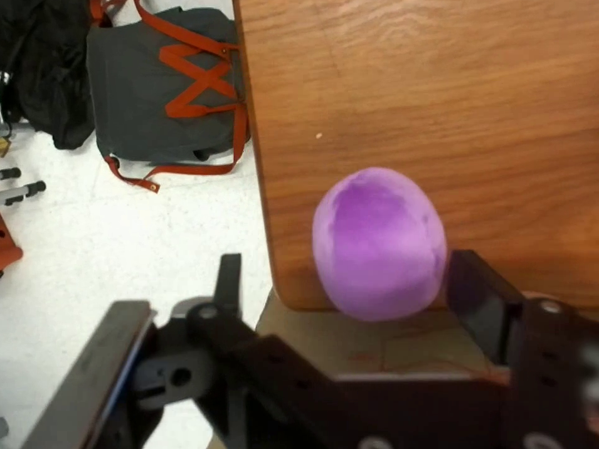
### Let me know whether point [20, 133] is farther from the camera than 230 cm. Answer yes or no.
No

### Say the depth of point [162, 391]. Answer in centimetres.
Roughly 11.0 cm.

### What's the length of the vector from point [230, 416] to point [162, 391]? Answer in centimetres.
Around 2.1 cm, point to point.

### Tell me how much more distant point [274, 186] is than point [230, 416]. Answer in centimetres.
Estimated 14.9 cm.

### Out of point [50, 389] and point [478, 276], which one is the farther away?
Point [50, 389] is farther.

